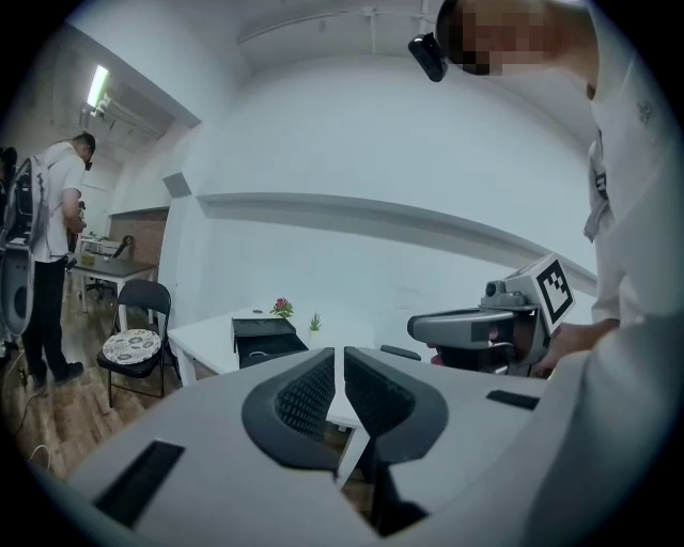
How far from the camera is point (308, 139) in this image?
80.6 centimetres

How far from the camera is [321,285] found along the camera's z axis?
38.12 inches

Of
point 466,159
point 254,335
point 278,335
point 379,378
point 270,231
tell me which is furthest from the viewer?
point 270,231

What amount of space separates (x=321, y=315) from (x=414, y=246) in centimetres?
69.3

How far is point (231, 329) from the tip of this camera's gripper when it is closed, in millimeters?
690

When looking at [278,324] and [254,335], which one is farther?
[278,324]

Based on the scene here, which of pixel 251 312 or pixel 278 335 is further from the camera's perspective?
pixel 251 312

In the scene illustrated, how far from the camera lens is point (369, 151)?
2.454 ft

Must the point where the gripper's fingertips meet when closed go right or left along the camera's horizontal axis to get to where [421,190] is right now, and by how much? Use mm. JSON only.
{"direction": "right", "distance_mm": 393}

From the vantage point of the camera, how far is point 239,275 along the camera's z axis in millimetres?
1066

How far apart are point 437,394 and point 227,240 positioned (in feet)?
4.673

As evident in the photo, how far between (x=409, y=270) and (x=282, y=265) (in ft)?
2.572

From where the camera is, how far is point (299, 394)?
2.68 inches

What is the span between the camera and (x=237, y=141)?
2.975 ft

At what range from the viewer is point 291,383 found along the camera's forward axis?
0.065 metres

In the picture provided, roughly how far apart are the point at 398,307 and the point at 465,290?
17.03 inches

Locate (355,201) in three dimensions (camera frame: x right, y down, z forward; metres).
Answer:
(0.072, -0.383, 0.826)

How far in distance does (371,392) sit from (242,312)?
101.1cm

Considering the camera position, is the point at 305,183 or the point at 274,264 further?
the point at 274,264

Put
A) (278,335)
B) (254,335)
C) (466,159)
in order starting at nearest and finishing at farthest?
(254,335)
(278,335)
(466,159)

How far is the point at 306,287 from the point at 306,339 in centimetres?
34.7

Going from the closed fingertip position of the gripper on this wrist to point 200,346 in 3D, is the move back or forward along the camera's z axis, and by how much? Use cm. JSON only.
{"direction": "forward", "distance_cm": 33.1}

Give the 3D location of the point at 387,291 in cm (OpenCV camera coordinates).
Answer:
(26.2, 11.0, 90.6)

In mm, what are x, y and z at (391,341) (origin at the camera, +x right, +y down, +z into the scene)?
(298, 416, 901)

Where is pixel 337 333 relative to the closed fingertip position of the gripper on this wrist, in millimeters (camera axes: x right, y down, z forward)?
(-34, 286, 742)

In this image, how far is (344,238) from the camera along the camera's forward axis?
944mm

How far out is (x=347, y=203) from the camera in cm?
86.9
